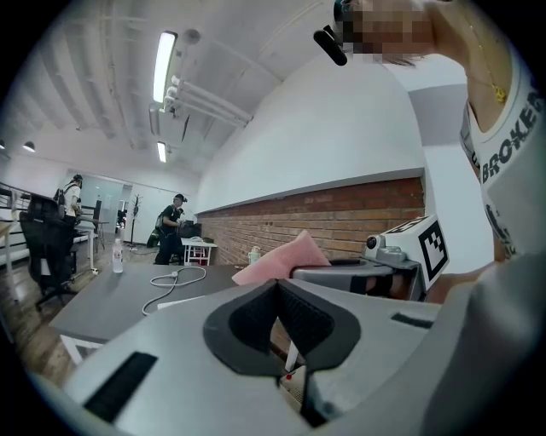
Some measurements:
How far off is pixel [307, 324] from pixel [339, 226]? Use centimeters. 76.6 centimeters
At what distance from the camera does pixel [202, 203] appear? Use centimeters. 338.5 centimeters
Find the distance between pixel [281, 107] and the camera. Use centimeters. 118.8 centimeters
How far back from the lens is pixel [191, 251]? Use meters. 2.017 meters
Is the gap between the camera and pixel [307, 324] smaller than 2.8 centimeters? No
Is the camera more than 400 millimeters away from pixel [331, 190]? Yes
